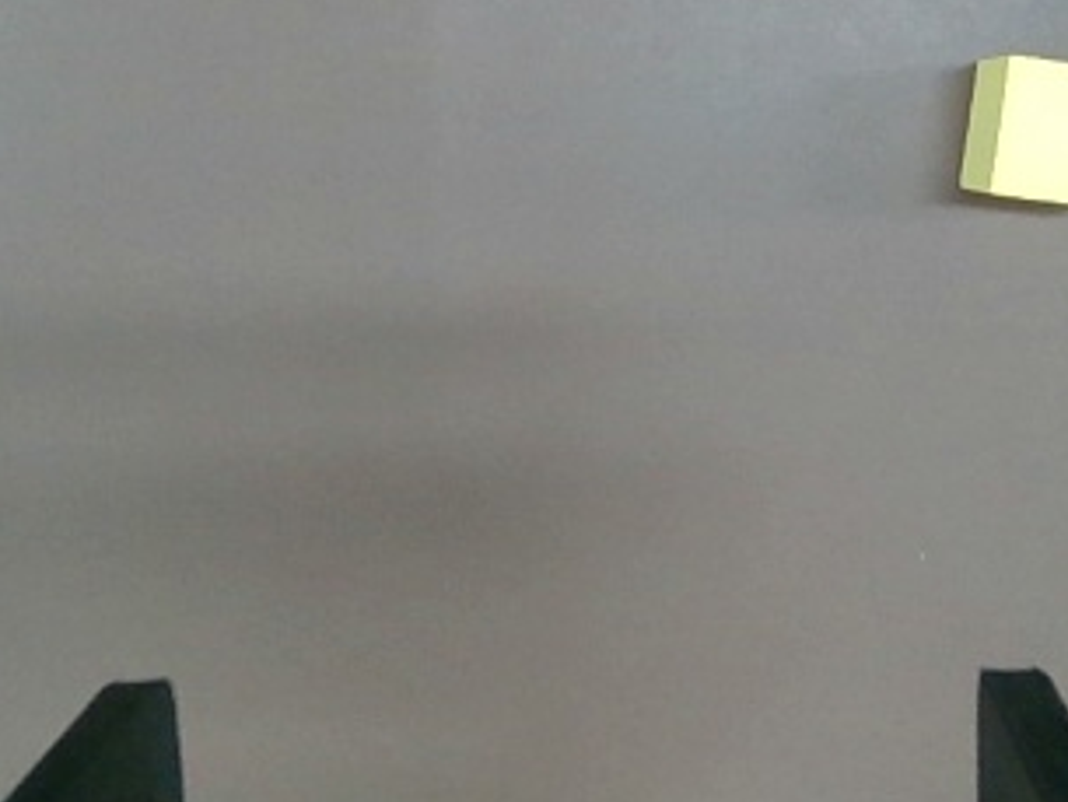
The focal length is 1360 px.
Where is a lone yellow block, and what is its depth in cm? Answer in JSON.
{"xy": [1055, 134], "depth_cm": 59.2}
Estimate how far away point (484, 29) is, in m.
0.644
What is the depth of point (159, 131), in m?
0.645
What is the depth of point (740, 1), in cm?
64.5
